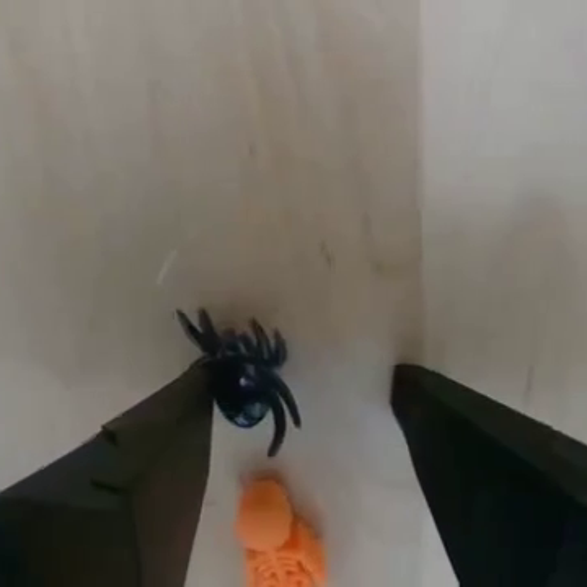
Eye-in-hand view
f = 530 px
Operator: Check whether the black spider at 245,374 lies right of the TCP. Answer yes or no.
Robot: no
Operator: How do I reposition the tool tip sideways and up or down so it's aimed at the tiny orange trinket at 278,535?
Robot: For the TCP to aim directly at the tiny orange trinket at 278,535, the required in-plane correction is 0.2 inches left and 1.3 inches down.
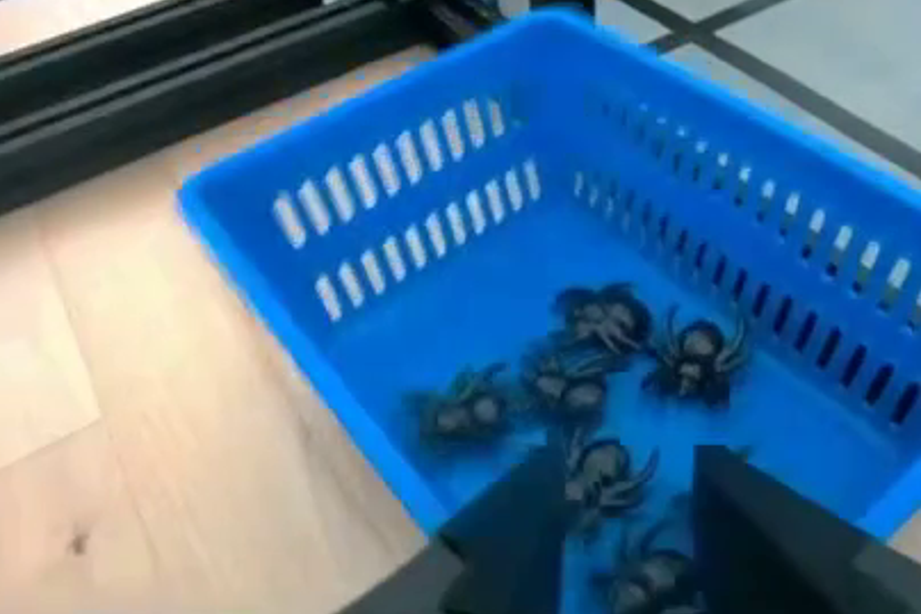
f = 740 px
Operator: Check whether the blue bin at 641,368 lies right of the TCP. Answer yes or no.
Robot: yes
